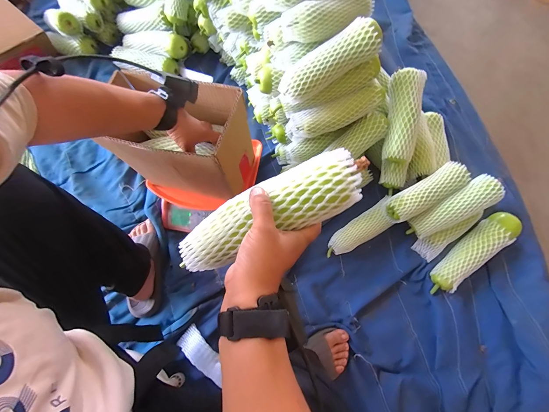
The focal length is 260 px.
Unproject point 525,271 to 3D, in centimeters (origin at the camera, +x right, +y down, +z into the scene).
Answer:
(65.8, 17.3, 67.2)

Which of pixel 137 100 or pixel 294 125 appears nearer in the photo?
pixel 137 100

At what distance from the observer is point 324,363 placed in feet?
1.985

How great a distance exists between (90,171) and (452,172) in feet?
3.771

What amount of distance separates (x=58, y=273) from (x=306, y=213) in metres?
0.536

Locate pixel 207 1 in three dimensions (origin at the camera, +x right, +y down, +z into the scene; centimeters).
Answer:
(-20.8, -63.1, 79.2)

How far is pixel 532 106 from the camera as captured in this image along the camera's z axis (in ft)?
2.908

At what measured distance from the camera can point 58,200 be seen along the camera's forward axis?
475 mm

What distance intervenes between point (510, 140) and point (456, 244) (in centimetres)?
46.4

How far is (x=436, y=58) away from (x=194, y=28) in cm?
97.5

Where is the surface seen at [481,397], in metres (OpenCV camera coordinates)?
(0.487, 0.451, 0.604)

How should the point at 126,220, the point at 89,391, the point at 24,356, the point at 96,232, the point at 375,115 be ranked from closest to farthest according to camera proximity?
the point at 24,356, the point at 89,391, the point at 96,232, the point at 375,115, the point at 126,220

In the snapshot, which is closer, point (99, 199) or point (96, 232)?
point (96, 232)

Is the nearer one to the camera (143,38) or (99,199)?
(99,199)

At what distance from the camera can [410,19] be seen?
1.017 metres

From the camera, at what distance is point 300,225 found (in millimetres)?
287

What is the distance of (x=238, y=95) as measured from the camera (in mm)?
488

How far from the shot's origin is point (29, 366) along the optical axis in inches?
7.68

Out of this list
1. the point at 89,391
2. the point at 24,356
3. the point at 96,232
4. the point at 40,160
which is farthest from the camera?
the point at 40,160

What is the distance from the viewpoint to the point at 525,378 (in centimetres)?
60.2

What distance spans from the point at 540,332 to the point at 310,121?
2.429 ft

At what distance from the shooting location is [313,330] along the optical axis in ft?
2.164

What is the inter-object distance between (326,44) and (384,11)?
0.768 metres
